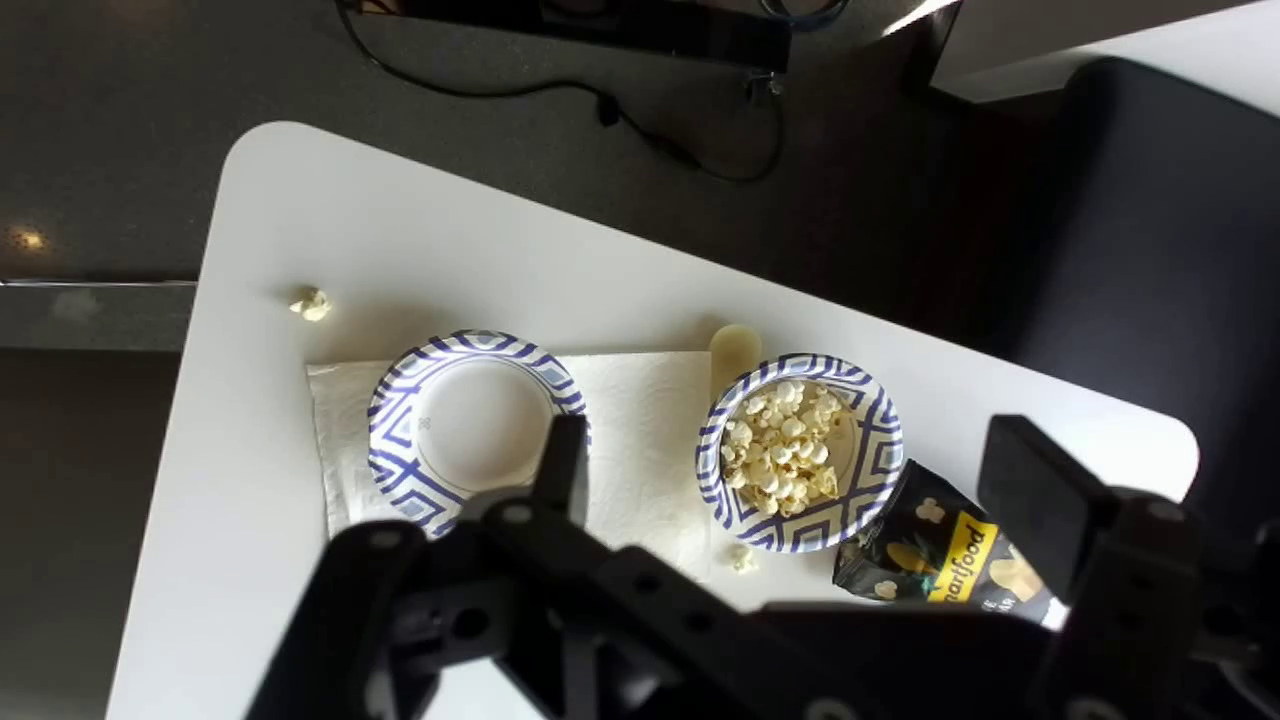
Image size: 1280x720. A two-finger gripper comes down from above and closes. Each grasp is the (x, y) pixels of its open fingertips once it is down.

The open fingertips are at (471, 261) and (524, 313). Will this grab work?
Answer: No

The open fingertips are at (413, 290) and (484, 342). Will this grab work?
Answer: No

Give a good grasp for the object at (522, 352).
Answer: [[392, 342], [446, 391]]

